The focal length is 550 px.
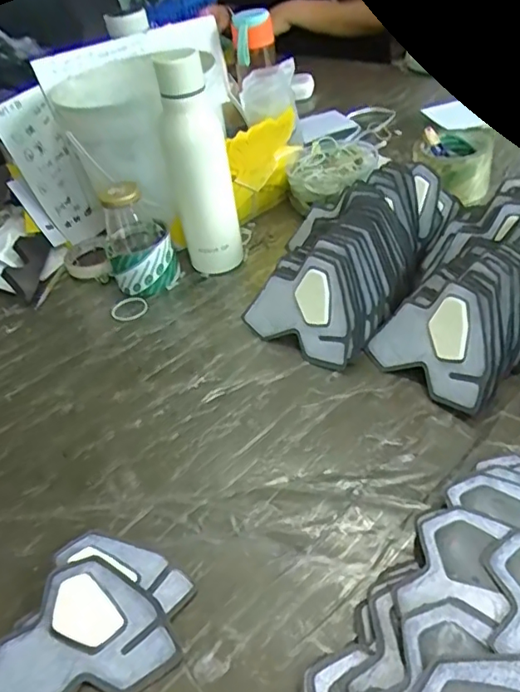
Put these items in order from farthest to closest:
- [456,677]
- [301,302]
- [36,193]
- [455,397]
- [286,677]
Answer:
1. [36,193]
2. [301,302]
3. [455,397]
4. [286,677]
5. [456,677]

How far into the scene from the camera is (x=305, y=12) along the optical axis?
1320 mm

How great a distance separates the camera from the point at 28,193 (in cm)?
77.3

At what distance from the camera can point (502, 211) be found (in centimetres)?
53.6

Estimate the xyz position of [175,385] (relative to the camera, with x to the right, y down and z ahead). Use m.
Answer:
(-0.084, 0.039, 0.554)

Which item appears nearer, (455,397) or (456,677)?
(456,677)

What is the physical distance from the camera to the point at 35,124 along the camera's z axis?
2.458 ft

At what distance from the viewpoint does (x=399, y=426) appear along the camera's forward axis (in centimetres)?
47.3

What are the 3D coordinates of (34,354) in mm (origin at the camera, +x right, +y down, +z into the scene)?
(-250, 10, 615)

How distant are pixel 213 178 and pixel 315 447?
13.68 inches

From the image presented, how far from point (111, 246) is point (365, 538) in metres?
0.470

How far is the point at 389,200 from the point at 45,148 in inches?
19.40

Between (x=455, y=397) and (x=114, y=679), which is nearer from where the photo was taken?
(x=114, y=679)

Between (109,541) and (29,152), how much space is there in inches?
22.52

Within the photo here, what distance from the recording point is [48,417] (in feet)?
1.751

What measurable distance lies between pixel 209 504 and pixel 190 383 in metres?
0.147

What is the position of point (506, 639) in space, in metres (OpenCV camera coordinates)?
(0.137, 0.164, 0.309)

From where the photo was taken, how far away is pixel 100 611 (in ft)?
1.228

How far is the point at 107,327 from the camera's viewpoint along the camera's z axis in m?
0.641

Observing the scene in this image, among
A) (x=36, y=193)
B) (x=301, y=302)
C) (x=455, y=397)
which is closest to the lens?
(x=455, y=397)

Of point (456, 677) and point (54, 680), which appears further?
point (54, 680)

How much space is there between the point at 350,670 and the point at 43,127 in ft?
2.465

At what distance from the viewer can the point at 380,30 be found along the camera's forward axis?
1.480 metres
